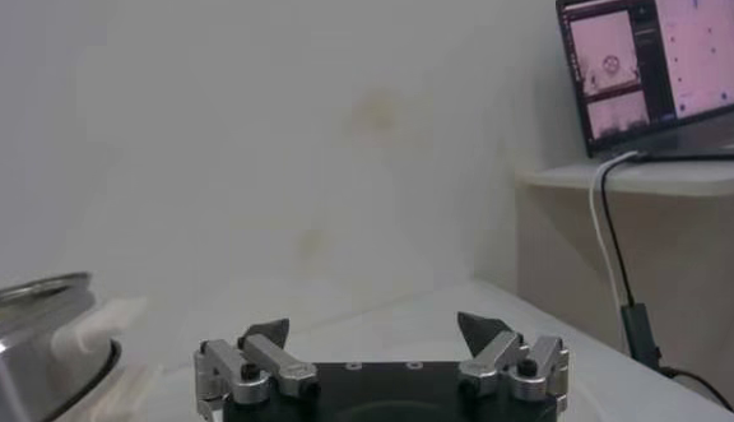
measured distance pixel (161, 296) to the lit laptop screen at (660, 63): 91.9 cm.
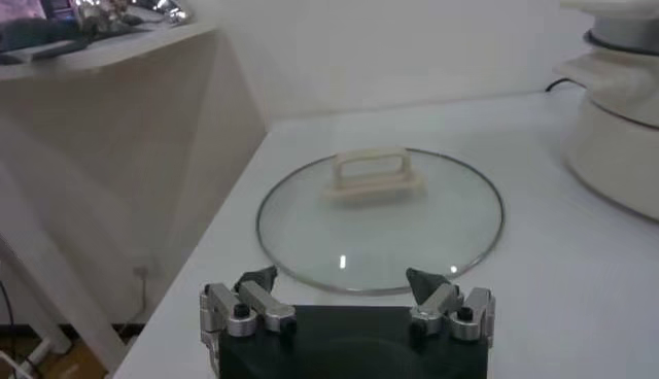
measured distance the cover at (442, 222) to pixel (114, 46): 42.1 cm.
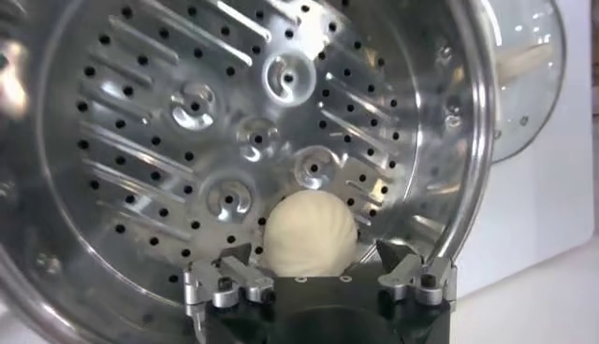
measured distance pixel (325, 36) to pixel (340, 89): 4.1 cm.
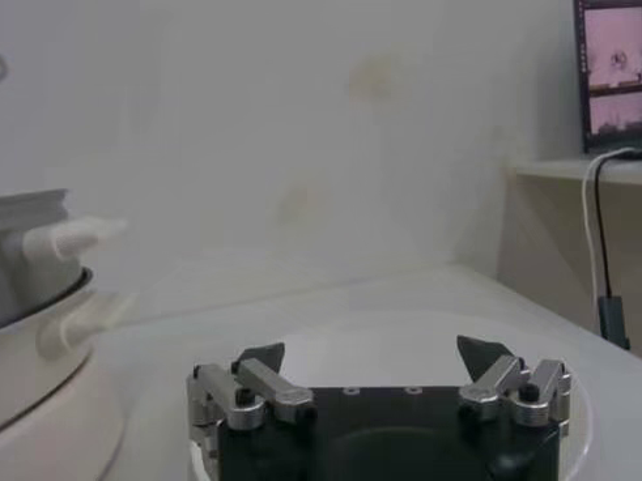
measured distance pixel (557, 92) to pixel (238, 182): 57.8 cm.
